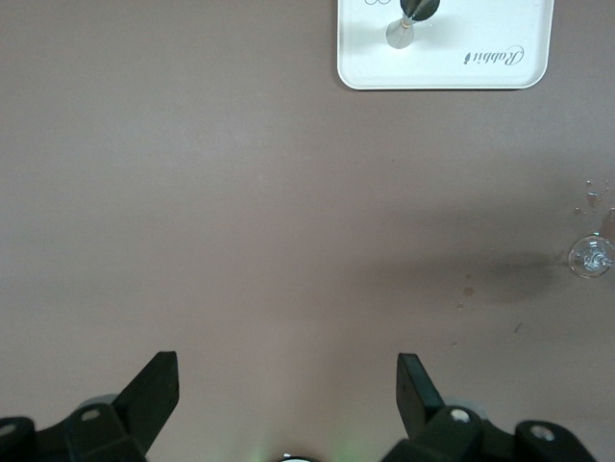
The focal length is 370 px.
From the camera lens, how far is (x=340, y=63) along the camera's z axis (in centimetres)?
56.0

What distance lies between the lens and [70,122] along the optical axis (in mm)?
590

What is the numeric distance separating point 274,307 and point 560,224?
19.17 inches

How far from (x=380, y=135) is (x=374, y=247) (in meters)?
0.179

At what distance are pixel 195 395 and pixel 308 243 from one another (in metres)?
0.347

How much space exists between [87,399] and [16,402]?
13.3cm

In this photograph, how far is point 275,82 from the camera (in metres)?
0.570

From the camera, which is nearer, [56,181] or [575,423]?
[56,181]

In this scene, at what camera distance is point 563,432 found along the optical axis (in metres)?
0.096

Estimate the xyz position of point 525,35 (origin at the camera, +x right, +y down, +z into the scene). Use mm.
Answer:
(317, -295, 546)

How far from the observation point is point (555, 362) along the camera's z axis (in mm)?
636

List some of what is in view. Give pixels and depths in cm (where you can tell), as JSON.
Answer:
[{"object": "glass", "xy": [592, 257]}, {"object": "tray", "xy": [500, 66], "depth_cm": 55.5}]

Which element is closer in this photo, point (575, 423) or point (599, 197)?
point (599, 197)

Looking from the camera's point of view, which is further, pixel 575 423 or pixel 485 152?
pixel 575 423

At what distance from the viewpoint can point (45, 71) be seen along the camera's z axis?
577 mm

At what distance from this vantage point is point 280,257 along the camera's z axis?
619 mm

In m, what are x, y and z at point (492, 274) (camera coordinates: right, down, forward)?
(0.301, 0.065, 0.613)

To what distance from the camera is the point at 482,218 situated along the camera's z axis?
597 mm
